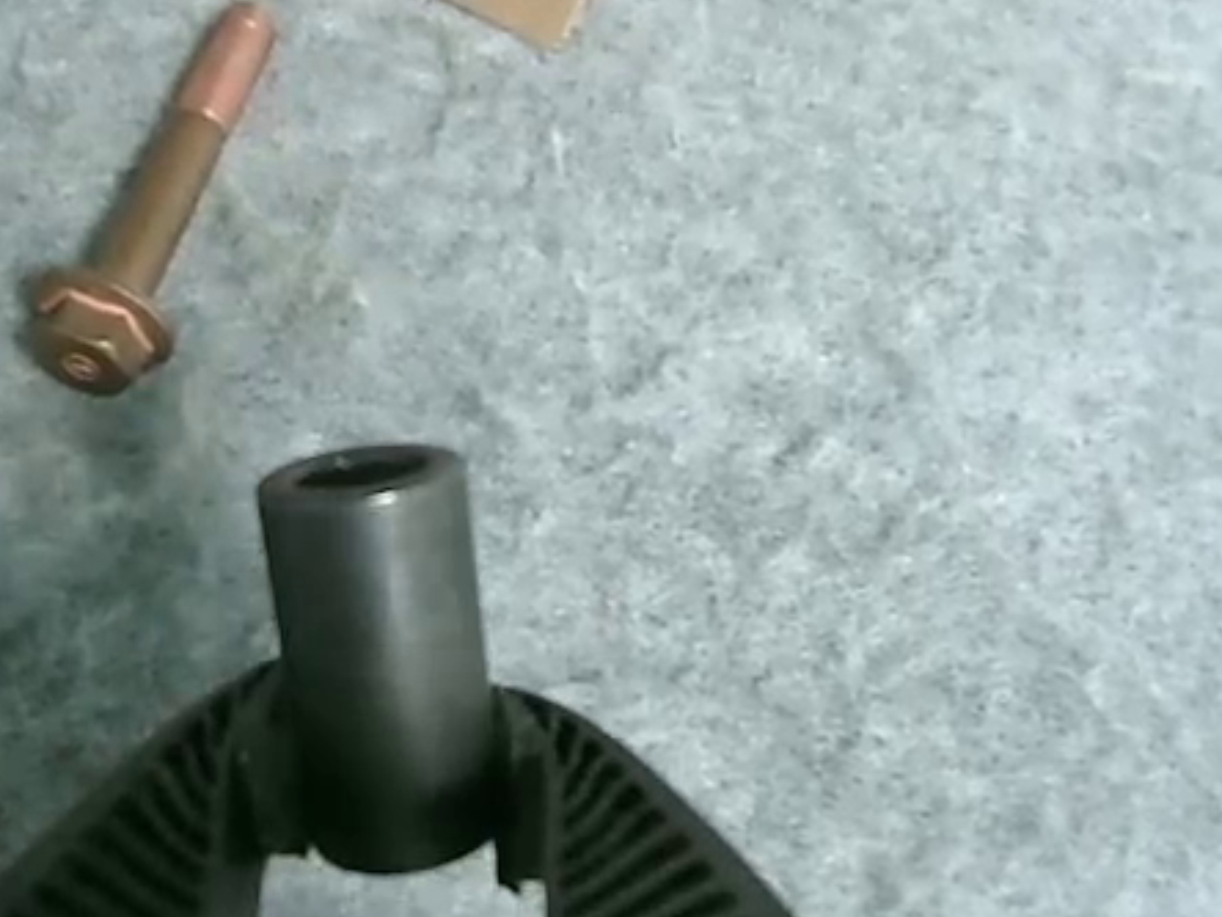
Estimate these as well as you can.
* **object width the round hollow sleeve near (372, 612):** 19 millimetres.
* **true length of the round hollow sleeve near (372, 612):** 40 millimetres.
